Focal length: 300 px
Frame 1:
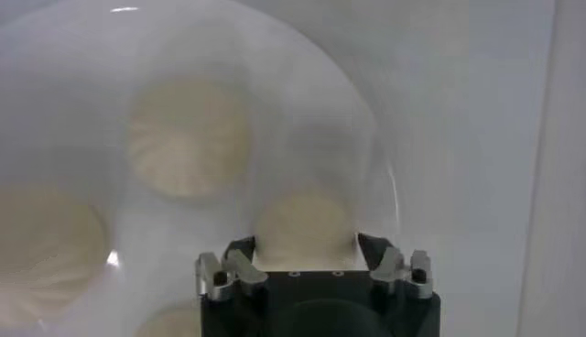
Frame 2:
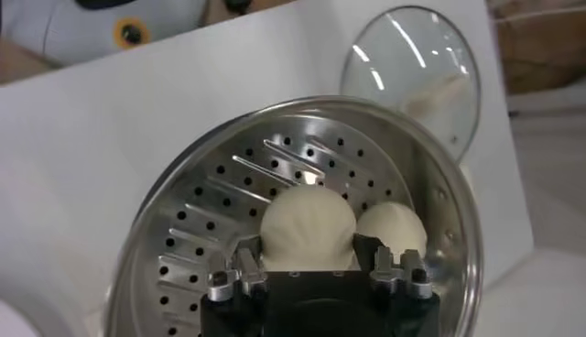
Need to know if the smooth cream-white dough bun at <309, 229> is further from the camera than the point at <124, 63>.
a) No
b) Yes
a)
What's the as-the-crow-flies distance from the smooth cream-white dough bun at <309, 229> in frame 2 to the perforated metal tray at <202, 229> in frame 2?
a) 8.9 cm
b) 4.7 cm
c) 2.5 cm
a)
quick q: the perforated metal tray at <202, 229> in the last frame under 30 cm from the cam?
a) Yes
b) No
a)
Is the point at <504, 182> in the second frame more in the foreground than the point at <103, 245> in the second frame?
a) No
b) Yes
a)
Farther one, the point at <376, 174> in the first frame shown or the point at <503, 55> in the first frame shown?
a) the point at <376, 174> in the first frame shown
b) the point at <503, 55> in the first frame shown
b)
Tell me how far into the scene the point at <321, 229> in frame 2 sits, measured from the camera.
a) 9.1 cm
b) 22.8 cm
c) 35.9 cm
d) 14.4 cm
b)
